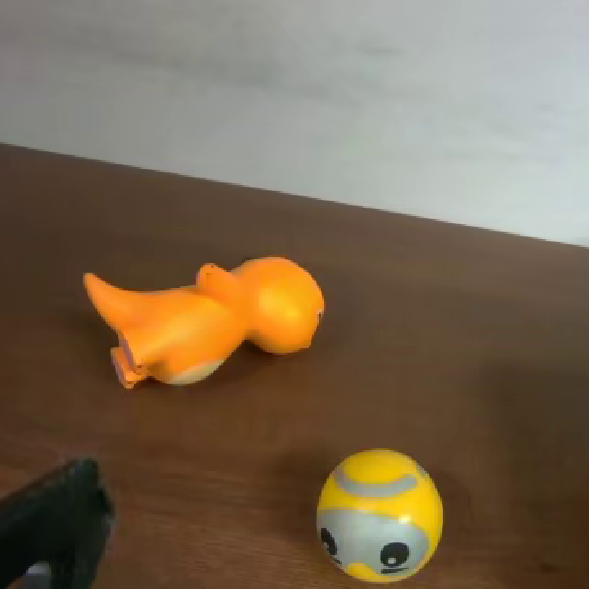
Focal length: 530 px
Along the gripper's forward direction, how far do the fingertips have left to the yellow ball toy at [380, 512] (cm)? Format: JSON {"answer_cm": 9.1}
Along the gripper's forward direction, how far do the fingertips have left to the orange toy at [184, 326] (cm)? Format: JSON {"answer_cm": 19.6}
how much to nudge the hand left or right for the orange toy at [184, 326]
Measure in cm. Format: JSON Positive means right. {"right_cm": -10.5}
